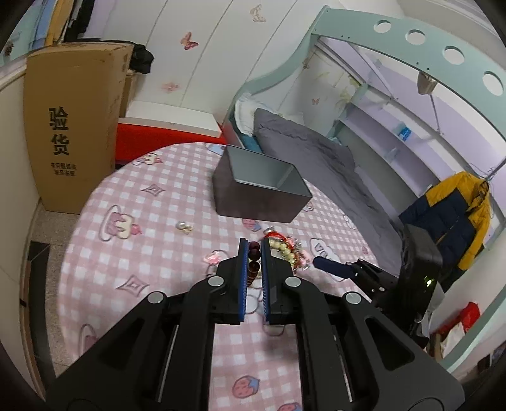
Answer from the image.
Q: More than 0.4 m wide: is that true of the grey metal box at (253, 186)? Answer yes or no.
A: No.
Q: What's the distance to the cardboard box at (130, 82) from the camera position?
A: 0.745 m.
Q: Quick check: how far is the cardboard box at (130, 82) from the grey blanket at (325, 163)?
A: ~1.343 m
